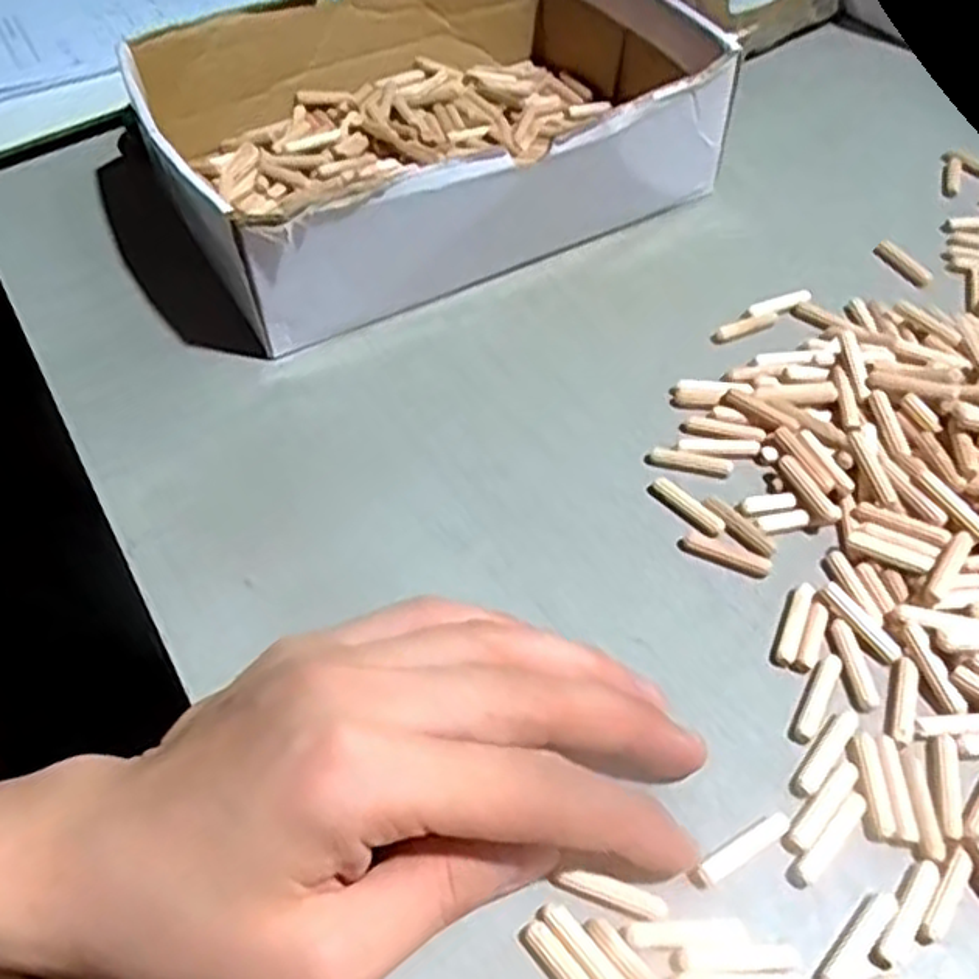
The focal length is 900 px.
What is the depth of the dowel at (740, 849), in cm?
23.7
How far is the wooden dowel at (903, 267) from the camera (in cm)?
39.8
